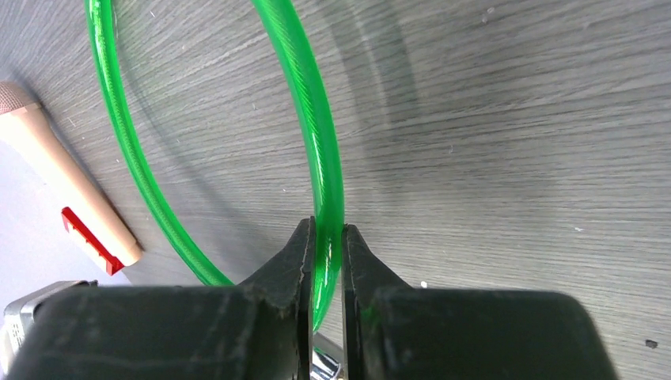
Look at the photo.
Give the 3D distance separating the surface at x=219, y=236 and the surface at x=623, y=127. In centimeters, please. No need to be exact. Leave out the unit. Answer: 27
Which is farther from the spot the photo was taken from, the surface at x=556, y=218 or the surface at x=247, y=214? Answer: surface at x=247, y=214
Depth reading at the surface at x=623, y=127? In centimeters, please. No need to be exact. Leave out the unit. Answer: 10
What's the camera's distance to the surface at x=219, y=236? In centimeters, please. No need to be exact. Leave out the unit. Answer: 29
Between the surface at x=235, y=214 and the surface at x=464, y=115, which is at greater depth? Answer: surface at x=235, y=214
